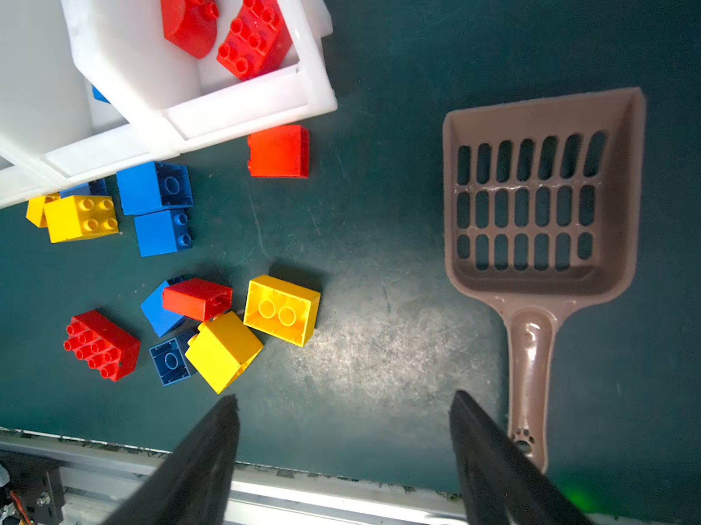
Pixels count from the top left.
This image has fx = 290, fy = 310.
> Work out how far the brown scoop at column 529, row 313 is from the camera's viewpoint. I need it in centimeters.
That's 16.7cm.
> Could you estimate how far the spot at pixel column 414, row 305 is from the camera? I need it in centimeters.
The depth is 20.6cm.
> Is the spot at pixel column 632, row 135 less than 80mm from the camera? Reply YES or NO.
NO
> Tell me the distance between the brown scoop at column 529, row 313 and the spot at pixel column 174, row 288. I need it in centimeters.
Roughly 23.6cm in a straight line.
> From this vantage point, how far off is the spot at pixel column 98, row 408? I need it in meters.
0.300m from the camera.
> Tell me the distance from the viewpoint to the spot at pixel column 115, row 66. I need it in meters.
Depth: 0.154m.
